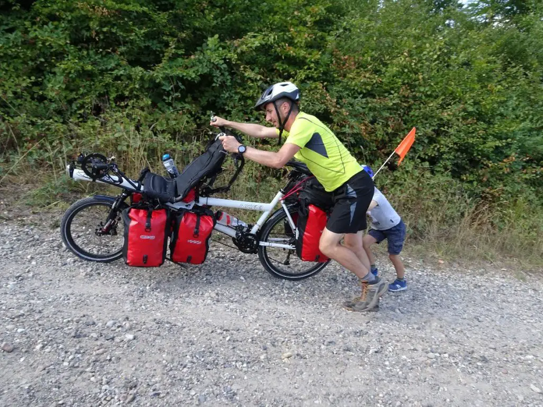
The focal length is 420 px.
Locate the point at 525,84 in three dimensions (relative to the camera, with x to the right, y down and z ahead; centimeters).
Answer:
(460, -216, 762)

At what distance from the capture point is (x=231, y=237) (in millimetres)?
4441

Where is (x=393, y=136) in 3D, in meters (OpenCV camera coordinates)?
(1.96, -1.09, 6.79)

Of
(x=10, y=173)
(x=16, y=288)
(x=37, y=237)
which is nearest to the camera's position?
(x=16, y=288)

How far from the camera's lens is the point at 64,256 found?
4213 millimetres

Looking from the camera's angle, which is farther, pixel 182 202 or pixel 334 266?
pixel 334 266

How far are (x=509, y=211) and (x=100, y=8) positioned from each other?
6866mm

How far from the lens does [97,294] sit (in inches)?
144

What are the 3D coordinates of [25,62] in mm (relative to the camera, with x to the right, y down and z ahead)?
(-3604, -2058, 6142)

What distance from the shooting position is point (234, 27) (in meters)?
7.10

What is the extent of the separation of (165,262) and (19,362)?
1.77 m

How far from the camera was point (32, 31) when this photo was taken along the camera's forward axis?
611cm

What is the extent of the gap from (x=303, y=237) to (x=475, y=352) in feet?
5.78

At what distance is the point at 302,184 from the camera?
4.22 meters

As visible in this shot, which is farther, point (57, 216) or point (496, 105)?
point (496, 105)

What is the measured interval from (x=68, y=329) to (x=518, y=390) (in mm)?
3317

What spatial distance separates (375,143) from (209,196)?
10.9 ft

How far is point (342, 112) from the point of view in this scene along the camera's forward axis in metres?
6.61

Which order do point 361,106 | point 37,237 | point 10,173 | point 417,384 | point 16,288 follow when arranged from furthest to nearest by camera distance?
point 361,106 > point 10,173 > point 37,237 > point 16,288 > point 417,384

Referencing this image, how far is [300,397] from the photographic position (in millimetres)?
2738

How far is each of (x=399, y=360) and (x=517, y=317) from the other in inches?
68.0

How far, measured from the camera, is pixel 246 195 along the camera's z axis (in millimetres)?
5902

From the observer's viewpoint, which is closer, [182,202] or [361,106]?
[182,202]
